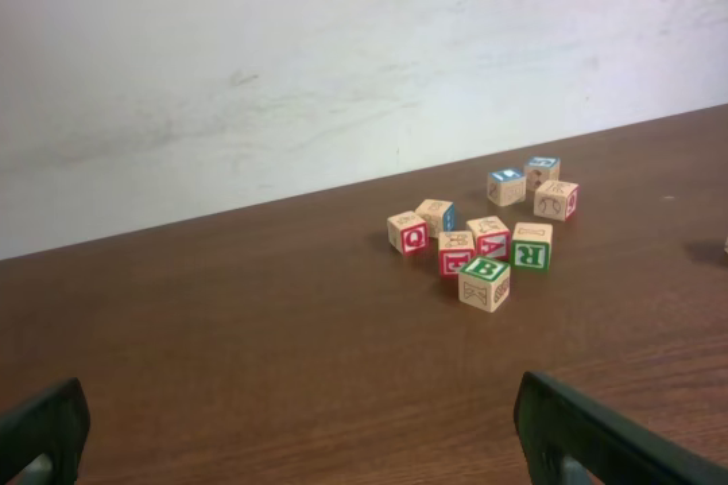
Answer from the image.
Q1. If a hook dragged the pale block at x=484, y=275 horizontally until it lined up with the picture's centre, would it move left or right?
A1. left

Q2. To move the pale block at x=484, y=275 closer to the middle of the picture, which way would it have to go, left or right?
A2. left

